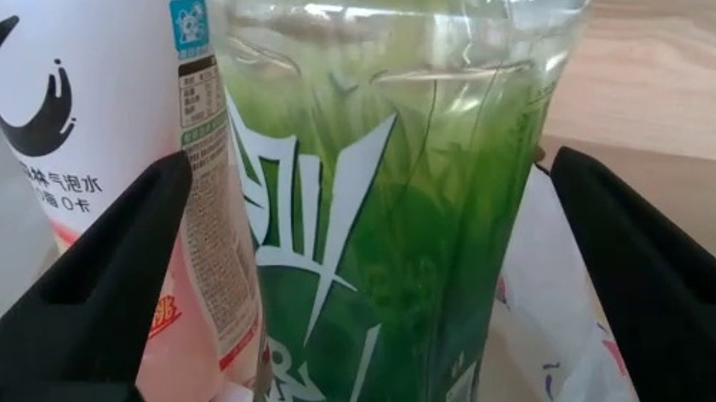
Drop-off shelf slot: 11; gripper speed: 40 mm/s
is the point at x=91, y=211 further away than 0.05 m from cam
Yes
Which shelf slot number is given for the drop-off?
The drop-off shelf slot is number 11.
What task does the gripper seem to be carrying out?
It seems to be reaching in to grasp the green drink container in the middle.
Find the depth of the pink bottle @ x=100, y=113.
0.095 m
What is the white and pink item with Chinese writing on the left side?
It is a bottle of sparkling water.
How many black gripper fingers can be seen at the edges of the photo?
Two fingers
As seen in the photo, which lies farther from the camera: the point at x=211, y=362 or the point at x=629, y=110?
The point at x=629, y=110
